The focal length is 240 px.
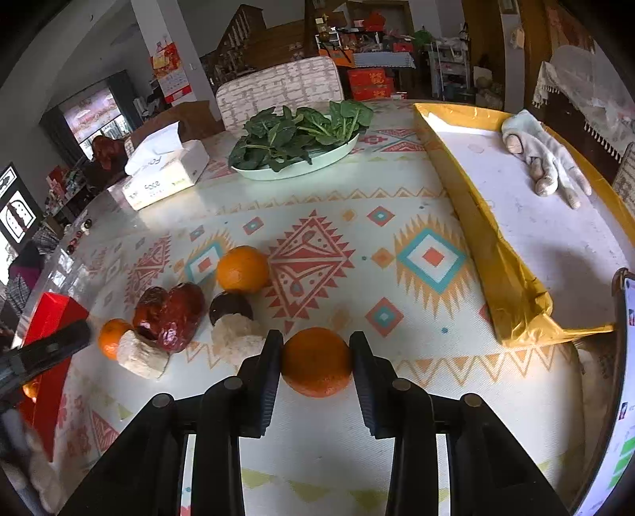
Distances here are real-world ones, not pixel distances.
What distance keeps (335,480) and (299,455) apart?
0.023m

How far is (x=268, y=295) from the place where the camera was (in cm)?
16.4

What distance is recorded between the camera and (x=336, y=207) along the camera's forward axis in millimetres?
205

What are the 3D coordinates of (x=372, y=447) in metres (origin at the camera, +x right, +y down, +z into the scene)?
(0.028, 0.083, 0.093)

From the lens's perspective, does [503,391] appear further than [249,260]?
No

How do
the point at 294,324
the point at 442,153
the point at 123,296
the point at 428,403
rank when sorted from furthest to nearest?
the point at 123,296 → the point at 442,153 → the point at 294,324 → the point at 428,403

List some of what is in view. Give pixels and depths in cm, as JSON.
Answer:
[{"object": "patterned worktop", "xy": [397, 246], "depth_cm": 16.4}, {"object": "yellow tray", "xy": [468, 222], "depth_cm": 14.0}]

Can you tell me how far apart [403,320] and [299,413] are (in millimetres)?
77

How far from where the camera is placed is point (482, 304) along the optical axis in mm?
122

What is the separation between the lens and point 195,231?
23.9 centimetres

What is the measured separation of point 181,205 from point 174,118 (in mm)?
669

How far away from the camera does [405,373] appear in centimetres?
11.2

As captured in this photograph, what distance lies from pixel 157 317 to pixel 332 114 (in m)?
0.255

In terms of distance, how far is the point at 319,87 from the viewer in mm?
591

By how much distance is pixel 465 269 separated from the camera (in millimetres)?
139

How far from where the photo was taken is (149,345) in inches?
5.31

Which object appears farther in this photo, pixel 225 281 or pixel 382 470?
pixel 225 281

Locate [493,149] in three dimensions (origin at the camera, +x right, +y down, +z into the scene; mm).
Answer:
(228, -158, 215)
